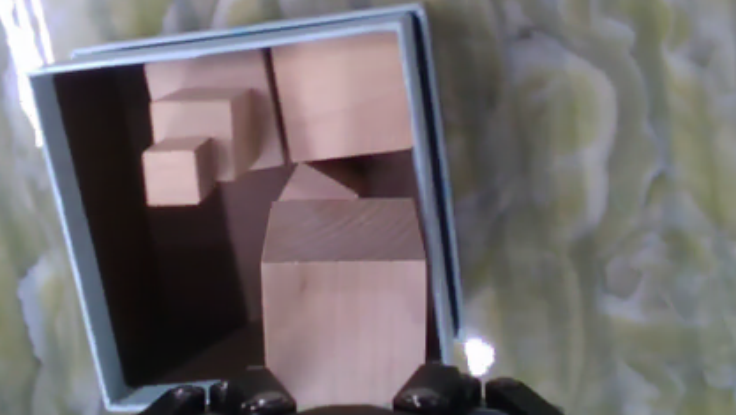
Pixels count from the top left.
- Do you think the cube at (341,316) or pixel (729,126) is closer to the camera?
- The cube at (341,316)
- Report the depth value at the blue box at (78,241). [mm]
- 322 millimetres
- How far back from the lens is pixel (288,71)? [mm]
- 306 millimetres
- How far away from the viewer does pixel (698,85) sit? [mm]
- 348 millimetres
